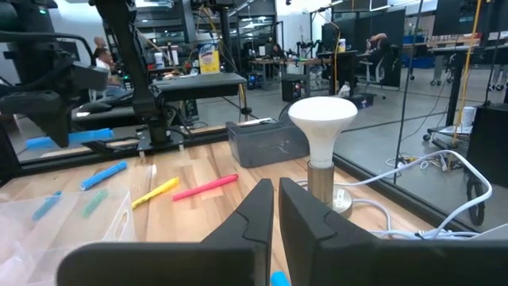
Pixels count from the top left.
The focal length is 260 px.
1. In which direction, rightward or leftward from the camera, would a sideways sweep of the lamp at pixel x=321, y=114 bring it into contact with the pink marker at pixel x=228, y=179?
leftward
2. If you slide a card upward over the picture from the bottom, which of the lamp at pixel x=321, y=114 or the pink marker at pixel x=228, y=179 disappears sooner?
the pink marker
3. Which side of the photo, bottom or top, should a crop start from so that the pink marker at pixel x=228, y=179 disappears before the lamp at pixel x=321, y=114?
bottom
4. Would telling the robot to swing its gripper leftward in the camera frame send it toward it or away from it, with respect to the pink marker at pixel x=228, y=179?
toward it
